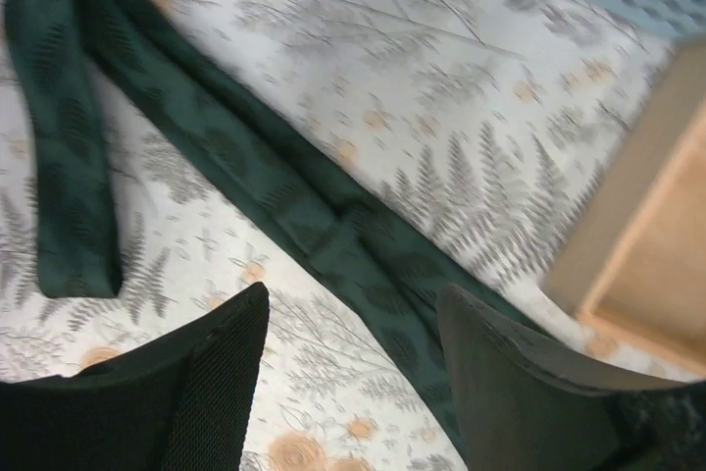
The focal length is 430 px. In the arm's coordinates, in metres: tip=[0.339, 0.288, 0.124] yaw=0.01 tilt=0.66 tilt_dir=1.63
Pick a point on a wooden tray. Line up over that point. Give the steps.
Wooden tray: at (656, 277)
Where the gripper would land: (363, 232)
Gap right in the image: about 0.184 m
Gap up in the image: about -0.032 m
Image right, in the arm's axes = (cos(yaw), sin(yaw)) = (cos(0.01), sin(0.01)) = (1.000, 0.010)
Image up, in the arm's axes = (-sin(yaw), cos(yaw)) = (-0.010, 1.000)
Move = gap right * image right + gap up * image up = 0.184 * (1.000, 0.010) + (-0.032) * (-0.010, 1.000) = (0.184, -0.030) m
New position = tip + move = (0.339, 0.288) + (0.184, -0.030) = (0.523, 0.258) m
Length of the move = sqrt(0.184^2 + (-0.030)^2) = 0.186 m
Lined up before moving (within 0.02 m)? 0.186 >= 0.02, so no
